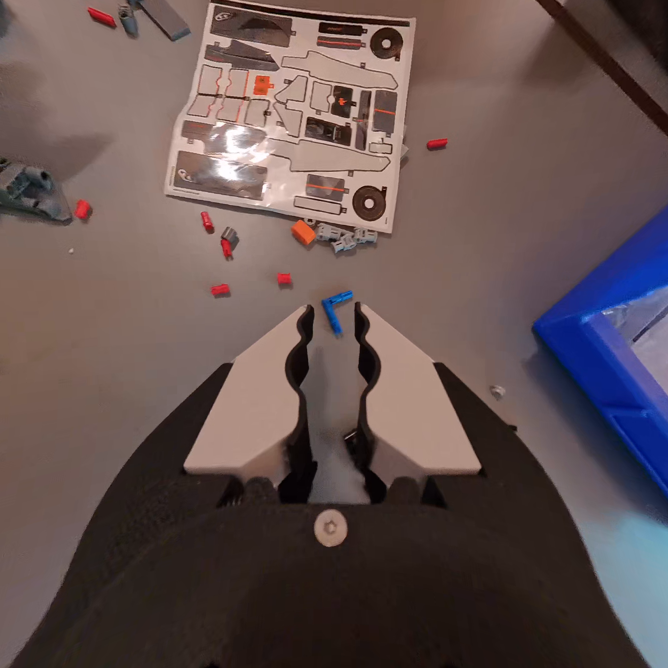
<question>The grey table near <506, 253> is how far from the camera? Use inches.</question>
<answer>Approximately 8.3 in.</answer>
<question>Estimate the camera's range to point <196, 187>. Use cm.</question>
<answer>Its depth is about 18.0 cm.</answer>
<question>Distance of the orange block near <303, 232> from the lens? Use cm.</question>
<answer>I'd say 18.3 cm.</answer>
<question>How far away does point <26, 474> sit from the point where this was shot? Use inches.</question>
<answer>Estimated at 5.8 in.</answer>
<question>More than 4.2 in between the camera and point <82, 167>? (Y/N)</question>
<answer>Y</answer>
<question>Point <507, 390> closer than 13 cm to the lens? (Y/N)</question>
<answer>N</answer>
